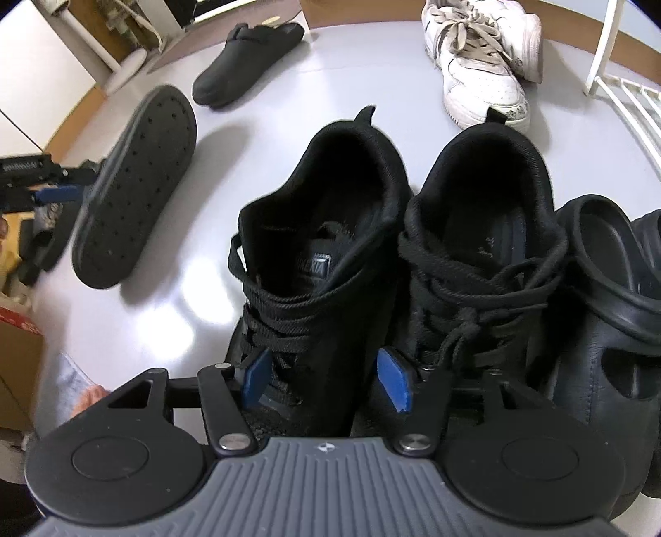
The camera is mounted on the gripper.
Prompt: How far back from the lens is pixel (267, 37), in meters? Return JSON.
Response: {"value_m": 0.417}

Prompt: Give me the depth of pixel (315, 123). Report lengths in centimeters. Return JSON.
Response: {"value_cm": 36.6}

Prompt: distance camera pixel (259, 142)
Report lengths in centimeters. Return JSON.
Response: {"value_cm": 38.2}

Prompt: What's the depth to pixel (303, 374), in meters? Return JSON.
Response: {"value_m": 0.166}

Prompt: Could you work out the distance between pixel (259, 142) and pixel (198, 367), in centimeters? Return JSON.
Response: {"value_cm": 29.6}

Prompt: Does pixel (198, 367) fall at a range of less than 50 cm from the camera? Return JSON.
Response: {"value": true}

